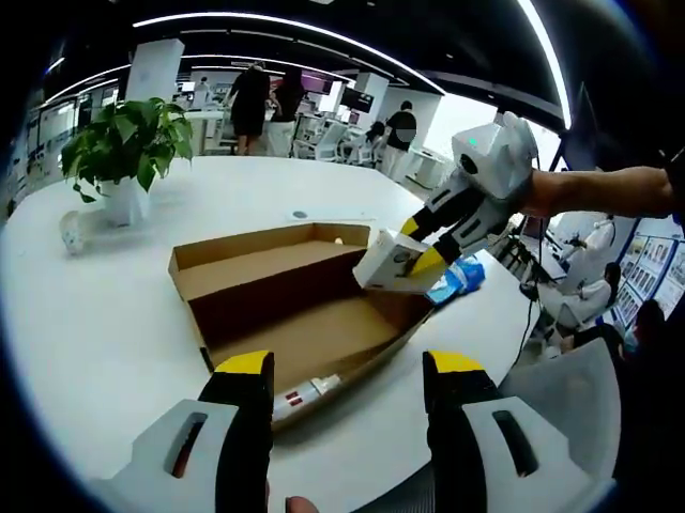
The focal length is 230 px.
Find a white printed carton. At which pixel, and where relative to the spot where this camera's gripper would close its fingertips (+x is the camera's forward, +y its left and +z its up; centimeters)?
[387,262], offset (10.1, -4.0, 4.3)

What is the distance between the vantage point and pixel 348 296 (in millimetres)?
403

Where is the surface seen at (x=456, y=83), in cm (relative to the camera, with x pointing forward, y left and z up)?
(387.1, -257.3, 416.2)

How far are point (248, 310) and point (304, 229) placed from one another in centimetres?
23.7

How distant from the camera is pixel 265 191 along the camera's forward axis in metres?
0.658

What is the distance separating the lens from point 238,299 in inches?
9.87

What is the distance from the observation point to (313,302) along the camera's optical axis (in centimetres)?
36.5

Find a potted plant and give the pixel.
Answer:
(123, 151)

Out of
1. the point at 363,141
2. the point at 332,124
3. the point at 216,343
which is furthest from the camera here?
the point at 363,141

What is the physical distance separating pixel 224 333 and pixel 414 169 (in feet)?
16.436

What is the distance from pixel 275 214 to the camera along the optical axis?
0.566 metres

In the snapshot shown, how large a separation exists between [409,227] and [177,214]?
539 millimetres

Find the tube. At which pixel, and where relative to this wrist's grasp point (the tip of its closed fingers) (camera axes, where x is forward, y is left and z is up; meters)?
(304, 397), offset (0.089, 0.049, -0.108)

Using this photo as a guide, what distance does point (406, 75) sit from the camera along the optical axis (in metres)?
4.558

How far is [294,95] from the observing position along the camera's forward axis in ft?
7.195

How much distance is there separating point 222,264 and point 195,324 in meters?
0.160

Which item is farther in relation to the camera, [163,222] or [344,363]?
[163,222]

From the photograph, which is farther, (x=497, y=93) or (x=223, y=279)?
(x=497, y=93)

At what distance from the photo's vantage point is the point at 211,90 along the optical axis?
134.20 inches

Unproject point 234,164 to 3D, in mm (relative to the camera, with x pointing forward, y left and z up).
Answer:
(806, 484, 382)

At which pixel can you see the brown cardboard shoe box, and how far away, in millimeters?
[288,305], 325 millimeters

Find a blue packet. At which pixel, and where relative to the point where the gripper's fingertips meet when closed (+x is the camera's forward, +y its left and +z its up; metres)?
(461, 278), offset (0.378, -0.273, -0.007)
